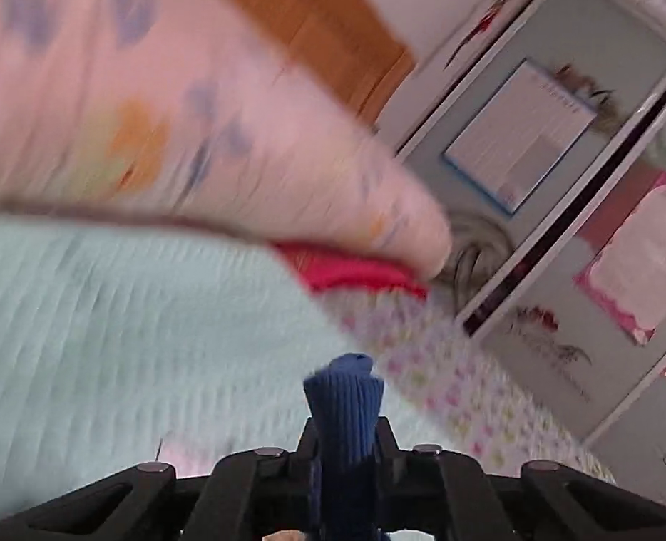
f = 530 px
The camera depth at point (616, 263) is 7ft.
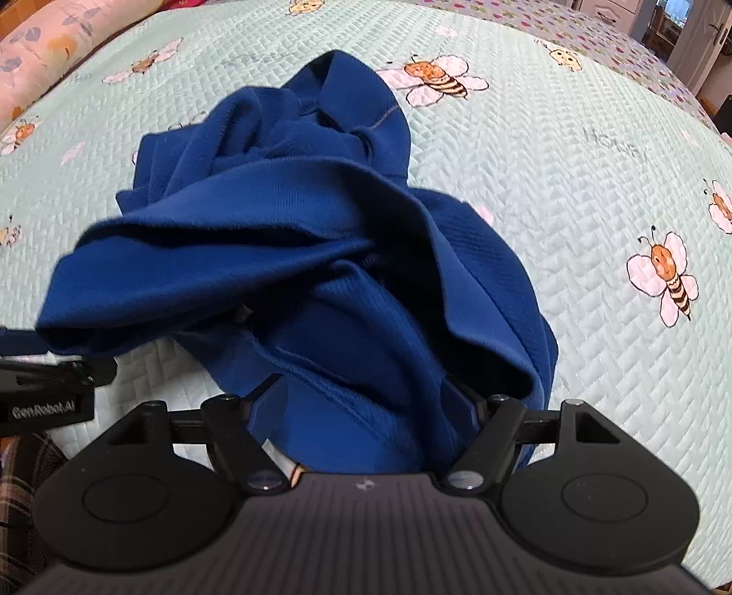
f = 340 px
The camera depth at point (552, 132) is 1ft.
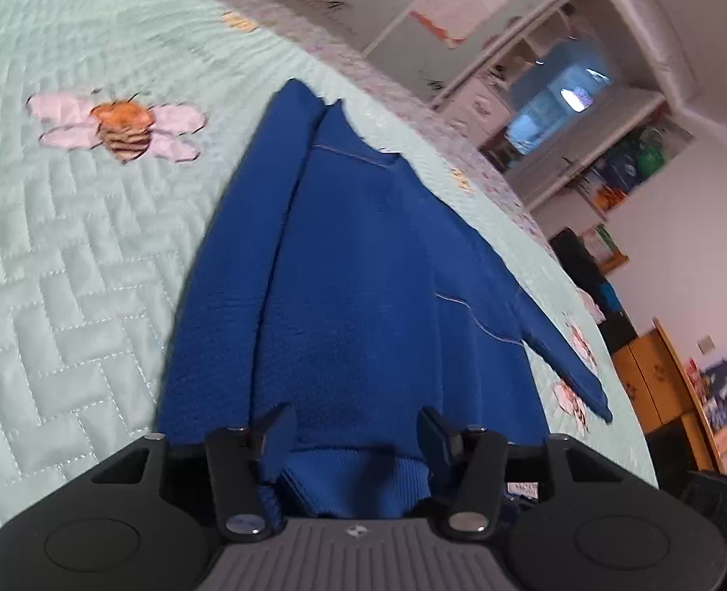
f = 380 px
The camera depth at point (607, 288) is 7ft.
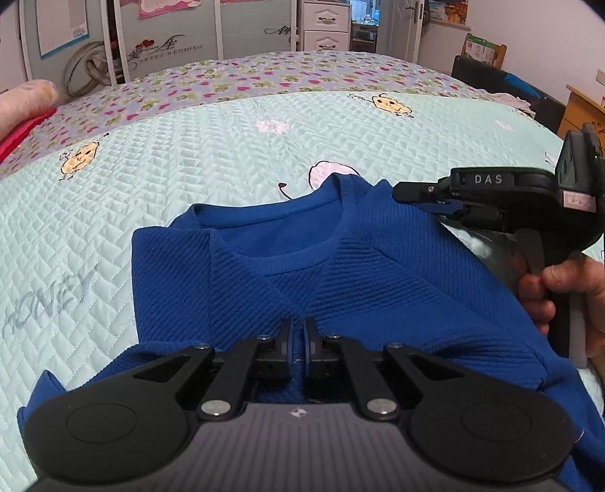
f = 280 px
The camera depth at point (280, 49) is 6ft.
